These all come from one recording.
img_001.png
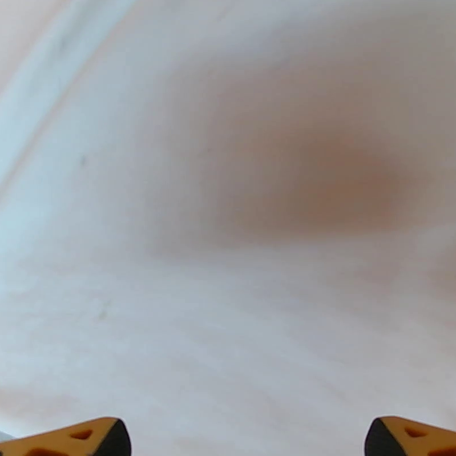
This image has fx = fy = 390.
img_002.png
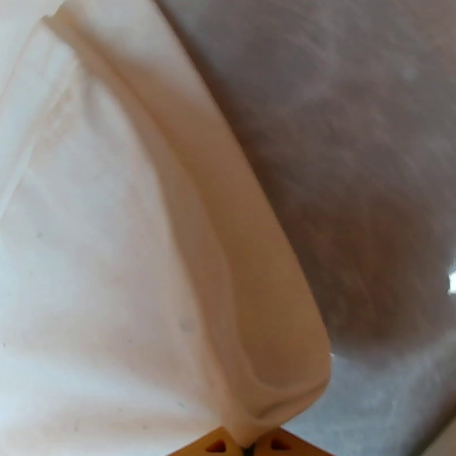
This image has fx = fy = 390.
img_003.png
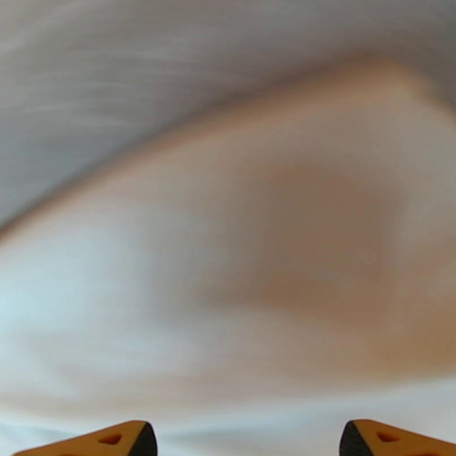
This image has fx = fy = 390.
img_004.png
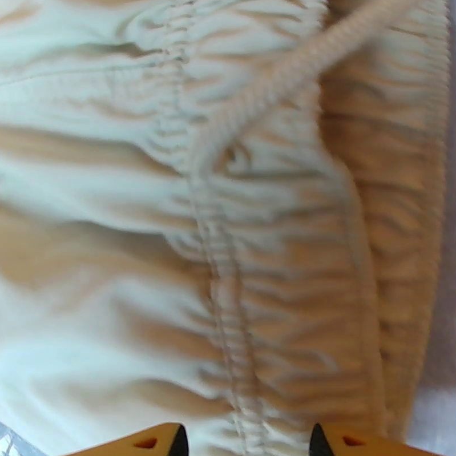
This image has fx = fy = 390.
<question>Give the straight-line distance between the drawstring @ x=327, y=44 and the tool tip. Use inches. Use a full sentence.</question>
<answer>The distance separating the drawstring @ x=327, y=44 from the fingertips is 3.8 in.</answer>
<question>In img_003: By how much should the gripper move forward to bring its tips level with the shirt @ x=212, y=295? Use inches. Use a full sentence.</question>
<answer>Moving straight along its axis, the tool tip reaches the level of the shirt @ x=212, y=295 after 2.2 in.</answer>
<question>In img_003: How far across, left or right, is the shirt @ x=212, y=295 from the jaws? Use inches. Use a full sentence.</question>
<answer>The horizontal offset in the image from the tool tip to the shirt @ x=212, y=295 is 0.5 in left.</answer>
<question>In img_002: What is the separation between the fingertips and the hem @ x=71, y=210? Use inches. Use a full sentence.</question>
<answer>The gap from the gripper tips to the hem @ x=71, y=210 is around 3.3 in.</answer>
